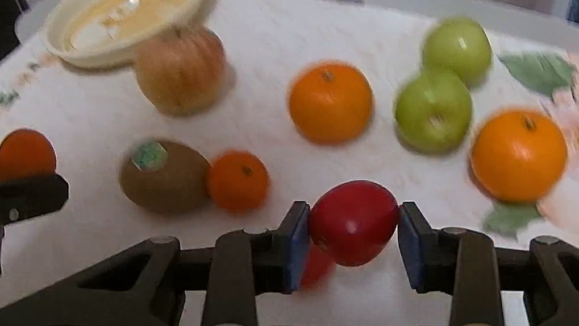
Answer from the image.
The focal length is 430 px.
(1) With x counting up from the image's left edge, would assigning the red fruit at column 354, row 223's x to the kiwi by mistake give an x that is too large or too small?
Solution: too large
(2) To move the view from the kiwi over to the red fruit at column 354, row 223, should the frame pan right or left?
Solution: right
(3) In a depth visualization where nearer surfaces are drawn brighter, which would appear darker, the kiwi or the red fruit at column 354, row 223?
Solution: the kiwi
